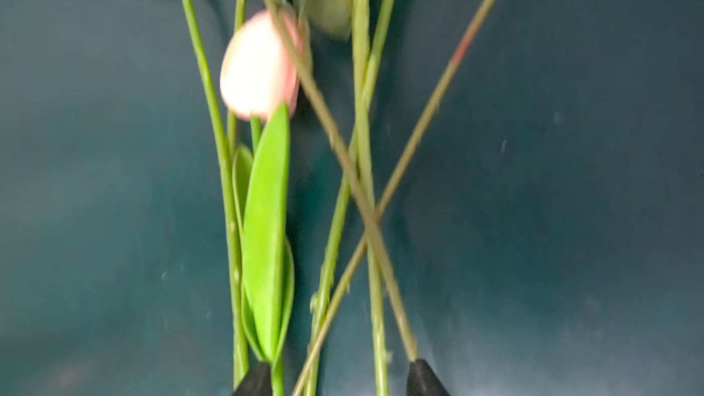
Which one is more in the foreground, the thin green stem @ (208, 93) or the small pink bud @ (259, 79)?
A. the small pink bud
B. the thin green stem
A
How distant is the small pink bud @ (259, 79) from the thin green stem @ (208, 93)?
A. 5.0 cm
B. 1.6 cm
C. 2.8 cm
A
